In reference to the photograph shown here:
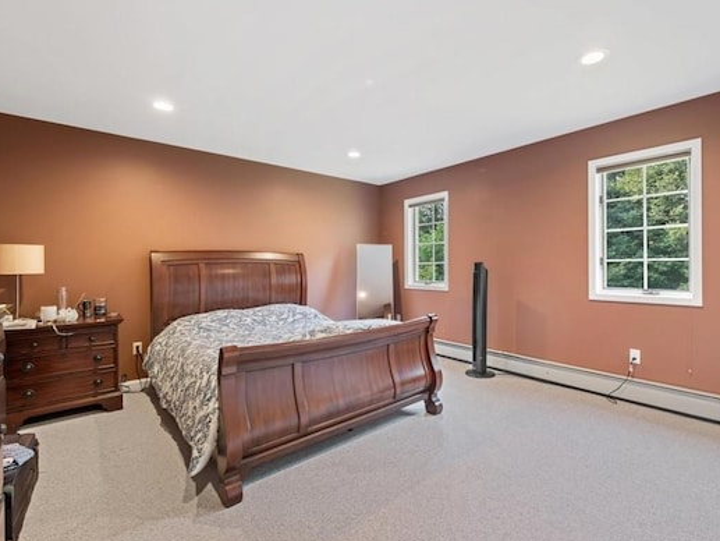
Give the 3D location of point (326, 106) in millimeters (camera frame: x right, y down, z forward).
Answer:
(-253, -1308, 3033)

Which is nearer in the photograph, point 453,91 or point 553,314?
point 453,91

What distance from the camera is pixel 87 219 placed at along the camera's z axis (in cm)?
364

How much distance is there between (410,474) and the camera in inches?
85.8

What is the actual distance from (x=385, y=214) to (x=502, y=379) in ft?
9.79

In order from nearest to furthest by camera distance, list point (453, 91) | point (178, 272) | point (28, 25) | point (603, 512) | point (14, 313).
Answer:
point (603, 512)
point (28, 25)
point (453, 91)
point (14, 313)
point (178, 272)

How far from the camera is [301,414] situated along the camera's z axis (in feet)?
7.60

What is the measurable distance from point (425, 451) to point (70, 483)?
203cm

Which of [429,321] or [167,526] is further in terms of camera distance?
[429,321]

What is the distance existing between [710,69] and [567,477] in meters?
2.73

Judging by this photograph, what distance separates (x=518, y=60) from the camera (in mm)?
2274

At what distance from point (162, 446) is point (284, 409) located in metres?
1.02

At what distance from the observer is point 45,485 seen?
223 cm

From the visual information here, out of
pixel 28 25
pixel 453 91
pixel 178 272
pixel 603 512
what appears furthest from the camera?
pixel 178 272

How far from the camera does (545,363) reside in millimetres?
3730

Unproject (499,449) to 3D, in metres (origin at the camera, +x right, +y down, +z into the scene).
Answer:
(0.91, 1.16, 2.41)

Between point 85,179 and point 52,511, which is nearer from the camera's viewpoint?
point 52,511

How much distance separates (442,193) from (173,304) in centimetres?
336

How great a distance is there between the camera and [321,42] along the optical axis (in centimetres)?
217

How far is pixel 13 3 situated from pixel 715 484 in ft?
14.2

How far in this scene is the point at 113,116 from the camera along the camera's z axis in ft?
10.9

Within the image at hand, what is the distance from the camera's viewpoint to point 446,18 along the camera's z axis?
6.27ft

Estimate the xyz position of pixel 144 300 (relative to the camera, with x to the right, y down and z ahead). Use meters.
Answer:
(-2.11, 0.29, 3.93)
